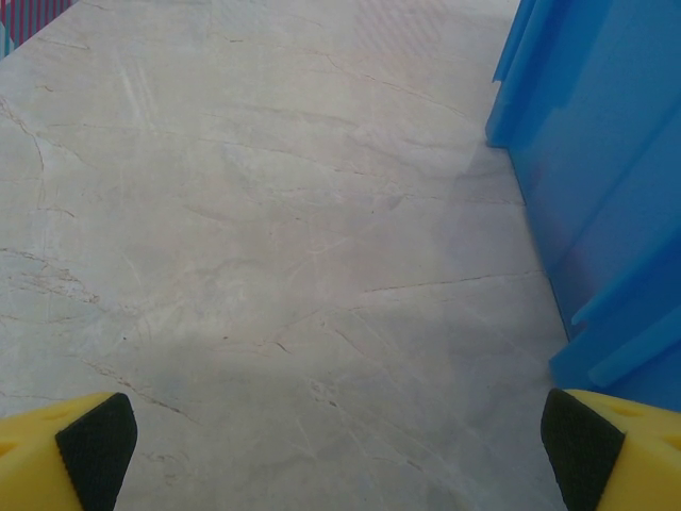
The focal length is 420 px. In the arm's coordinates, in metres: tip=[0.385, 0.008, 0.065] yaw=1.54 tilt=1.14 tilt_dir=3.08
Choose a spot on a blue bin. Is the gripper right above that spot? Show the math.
Blue bin: pixel (585, 117)
Spot straight below the gripper: (327, 466)
Offset right in the image ≈ 0.089 m
Offset up in the image ≈ 0.101 m
Image right, in the arm's axes = (cos(yaw), sin(yaw)) = (cos(1.54), sin(1.54)) = (0.031, 1.000)
Image up, in the arm's axes = (-sin(yaw), cos(yaw)) = (-1.000, 0.031)
Move = offset right * image right + offset up * image up = 0.089 * (0.031, 1.000) + 0.101 * (-1.000, 0.031) = (-0.098, 0.092) m
Target = tip + move = (0.385, 0.008) + (-0.098, 0.092) = (0.287, 0.100) m
Distance to move = sqrt((-0.098)^2 + 0.092^2) = 0.134 m
Lined up (within 0.02 m)? 0.134 >= 0.02, so no
